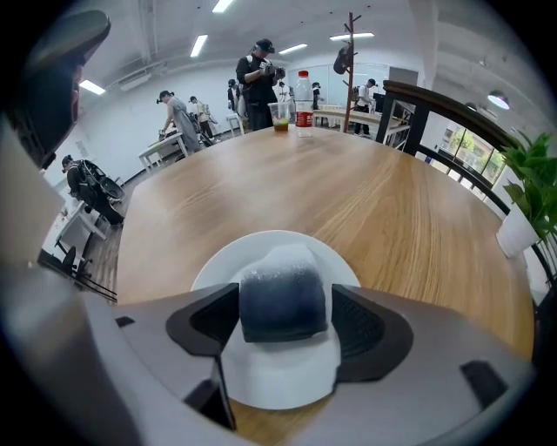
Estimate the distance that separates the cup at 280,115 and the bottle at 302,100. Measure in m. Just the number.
0.158

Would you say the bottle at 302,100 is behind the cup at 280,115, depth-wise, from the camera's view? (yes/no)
no

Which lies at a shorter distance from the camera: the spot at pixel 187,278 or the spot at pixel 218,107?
spot at pixel 187,278

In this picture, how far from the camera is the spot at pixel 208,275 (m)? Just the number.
0.117

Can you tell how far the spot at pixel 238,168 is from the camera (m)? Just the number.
0.292

